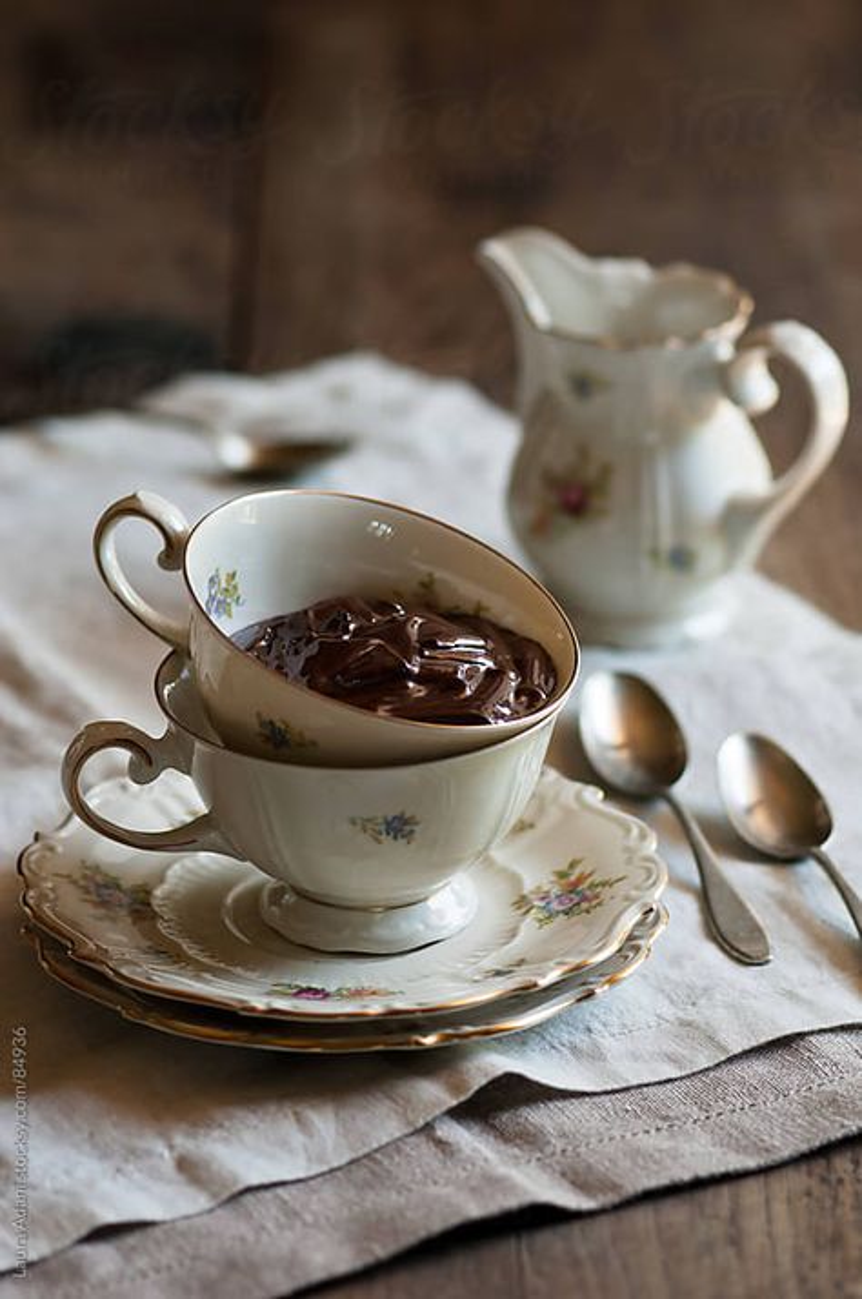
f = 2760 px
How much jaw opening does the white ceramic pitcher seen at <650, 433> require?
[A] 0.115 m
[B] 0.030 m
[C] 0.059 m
[A] 0.115 m
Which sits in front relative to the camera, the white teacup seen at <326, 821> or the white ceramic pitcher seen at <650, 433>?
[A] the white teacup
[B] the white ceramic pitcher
[A] the white teacup
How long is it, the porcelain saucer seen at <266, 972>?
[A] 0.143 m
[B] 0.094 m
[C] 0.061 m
[A] 0.143 m
